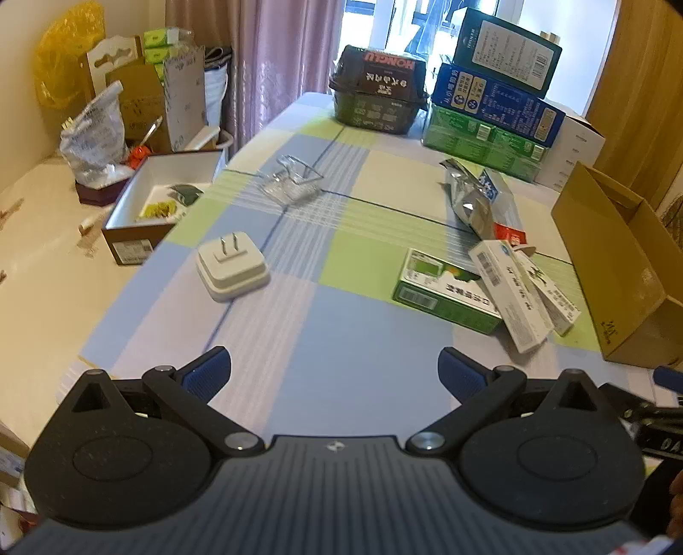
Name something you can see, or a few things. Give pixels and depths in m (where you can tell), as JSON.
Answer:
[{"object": "white-lined tray box", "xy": [161, 204], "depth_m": 0.746}, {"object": "clear plastic dish", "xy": [292, 184]}, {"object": "green medicine box", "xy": [443, 292], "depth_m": 0.293}, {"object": "white plug adapter", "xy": [232, 266], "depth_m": 0.281}]

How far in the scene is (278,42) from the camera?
125.1 centimetres

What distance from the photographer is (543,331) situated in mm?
264

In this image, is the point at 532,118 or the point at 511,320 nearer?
the point at 511,320

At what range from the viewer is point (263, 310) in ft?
0.937

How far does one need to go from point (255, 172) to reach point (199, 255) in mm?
203

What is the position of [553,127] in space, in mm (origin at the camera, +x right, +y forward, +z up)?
(433, 478, 288)

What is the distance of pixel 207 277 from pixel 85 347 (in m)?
0.141

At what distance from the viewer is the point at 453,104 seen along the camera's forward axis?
0.516 m

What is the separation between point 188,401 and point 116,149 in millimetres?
1086

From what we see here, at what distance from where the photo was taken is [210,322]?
0.875 ft

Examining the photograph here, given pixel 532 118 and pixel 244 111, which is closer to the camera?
pixel 532 118

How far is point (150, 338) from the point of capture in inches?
9.57

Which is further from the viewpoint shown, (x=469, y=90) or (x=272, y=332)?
(x=469, y=90)

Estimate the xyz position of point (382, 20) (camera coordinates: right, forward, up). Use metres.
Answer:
(0.239, 1.238, 1.285)

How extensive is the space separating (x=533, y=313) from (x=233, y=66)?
1.636 meters

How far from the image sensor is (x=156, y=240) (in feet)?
1.895

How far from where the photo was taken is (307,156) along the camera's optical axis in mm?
493
